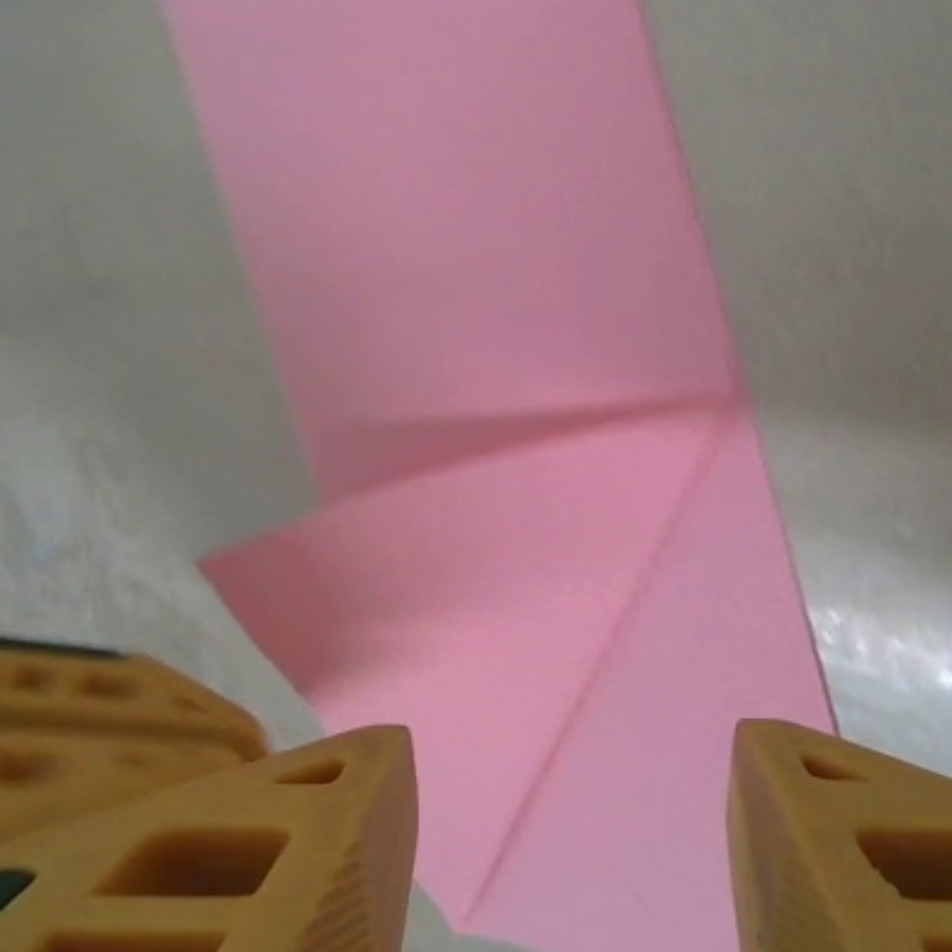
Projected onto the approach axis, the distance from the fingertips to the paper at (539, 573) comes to 57 mm.
